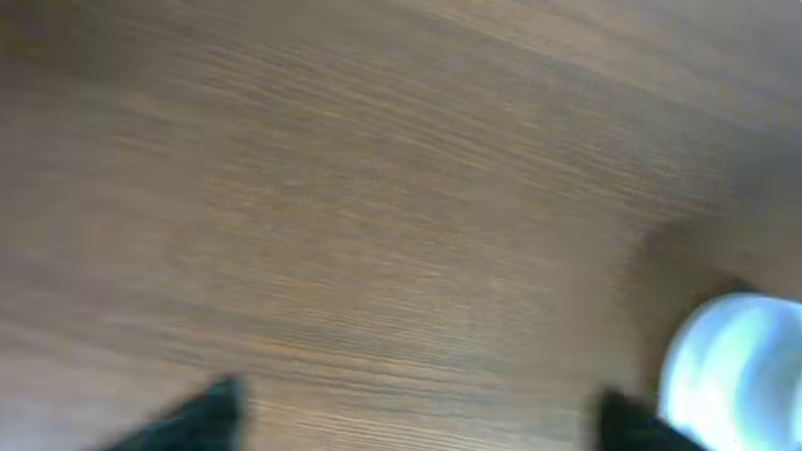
The gripper needs to line up with the bowl near (764,379); what side-to-side move does that take (cm)?
=> 21.1cm right
At what distance from the camera does the bowl near (764,379) appear (cm)?
=> 27.6cm
